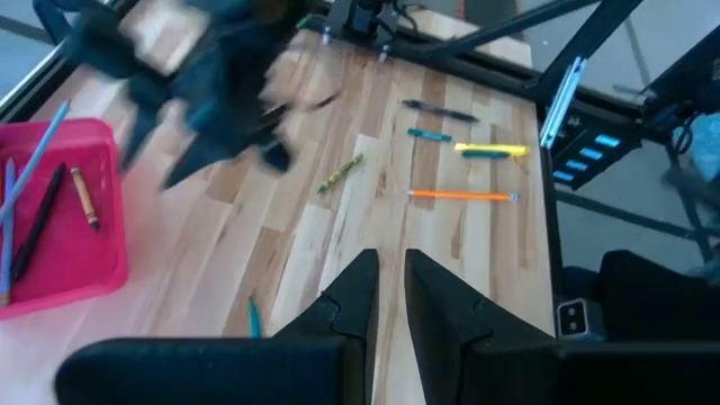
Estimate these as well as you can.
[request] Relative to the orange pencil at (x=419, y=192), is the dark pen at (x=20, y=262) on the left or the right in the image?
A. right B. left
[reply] B. left
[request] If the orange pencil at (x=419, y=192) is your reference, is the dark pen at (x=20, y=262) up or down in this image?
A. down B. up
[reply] A. down
